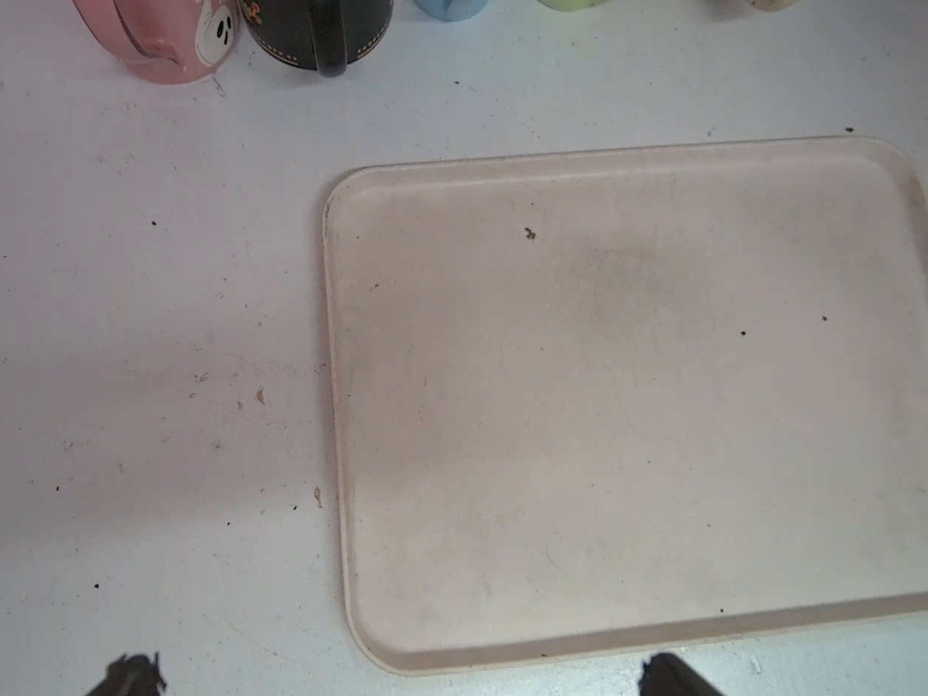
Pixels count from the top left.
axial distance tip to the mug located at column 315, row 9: 23 centimetres
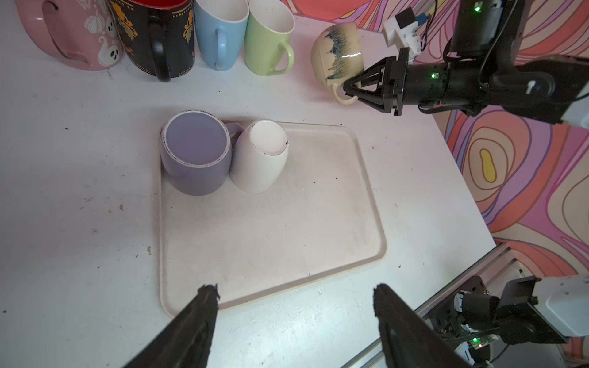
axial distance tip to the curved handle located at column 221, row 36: 30 centimetres
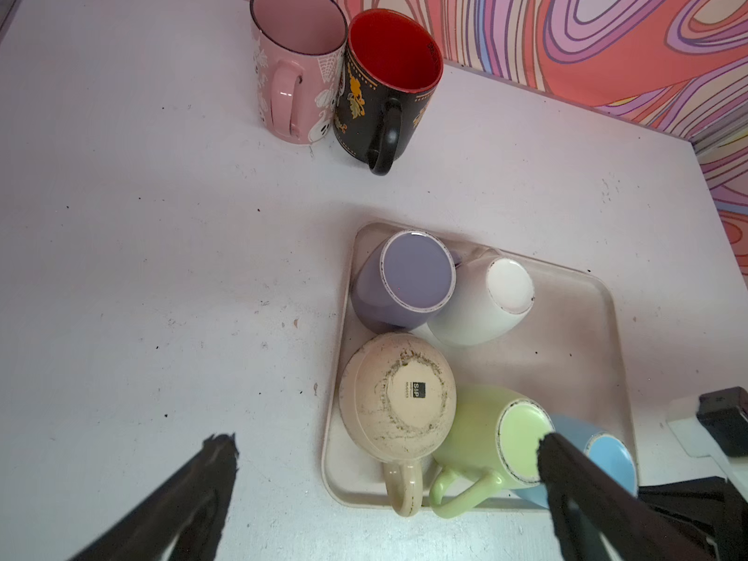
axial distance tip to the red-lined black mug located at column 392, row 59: 38 centimetres
